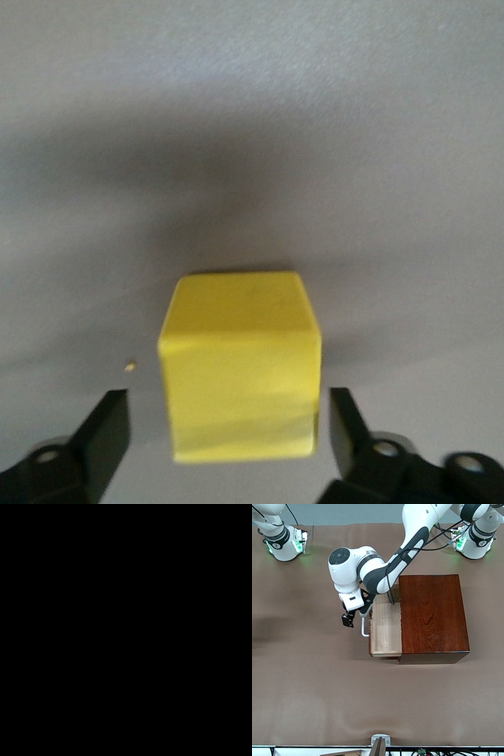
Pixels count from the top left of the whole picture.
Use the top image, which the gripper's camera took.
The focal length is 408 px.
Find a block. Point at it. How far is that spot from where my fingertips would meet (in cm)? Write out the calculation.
Where the fingertips would meet: at (228, 401), depth ≈ 16.4 cm
Block: at (240, 365), depth ≈ 12.9 cm
Forward = object depth - fingertip depth = 12.9 - 16.4 = -3.5 cm
Right of the fingertips ≈ 0.6 cm
Down from the fingertips ≈ -2.4 cm
Distance = √(forward² + right² + down²) = √((-3.5)² + 0.6² + (-2.4)²) = 4.3 cm
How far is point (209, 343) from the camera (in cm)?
12.6
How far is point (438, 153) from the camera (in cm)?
15.5
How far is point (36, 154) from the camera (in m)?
0.149
